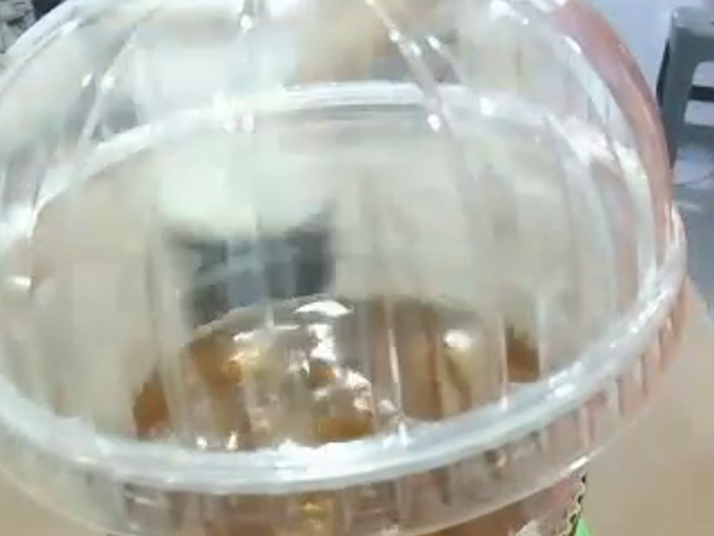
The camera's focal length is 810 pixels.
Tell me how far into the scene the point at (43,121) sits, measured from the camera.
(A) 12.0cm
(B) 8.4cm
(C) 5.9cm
B
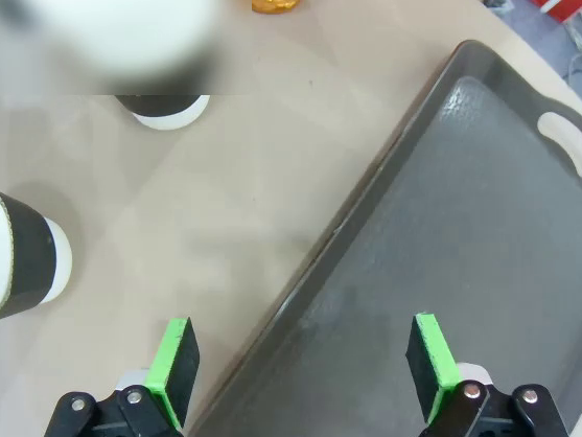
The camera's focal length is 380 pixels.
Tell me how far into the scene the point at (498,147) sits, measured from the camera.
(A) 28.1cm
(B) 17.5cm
A
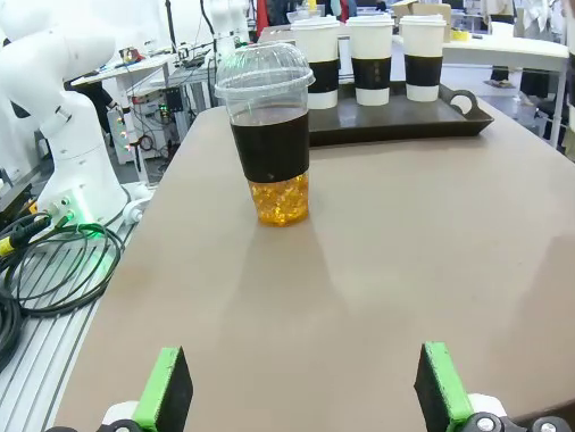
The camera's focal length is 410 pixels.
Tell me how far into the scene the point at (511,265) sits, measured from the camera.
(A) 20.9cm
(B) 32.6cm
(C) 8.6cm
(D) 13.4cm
B
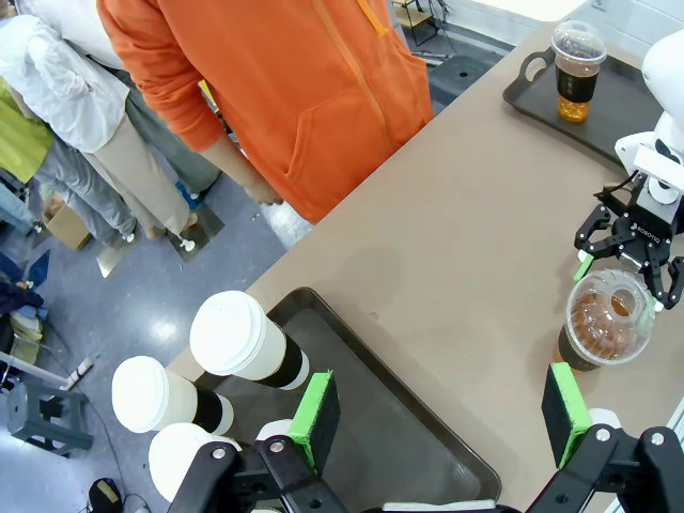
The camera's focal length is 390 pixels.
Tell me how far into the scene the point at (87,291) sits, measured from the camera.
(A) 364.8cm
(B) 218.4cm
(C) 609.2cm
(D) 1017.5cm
B
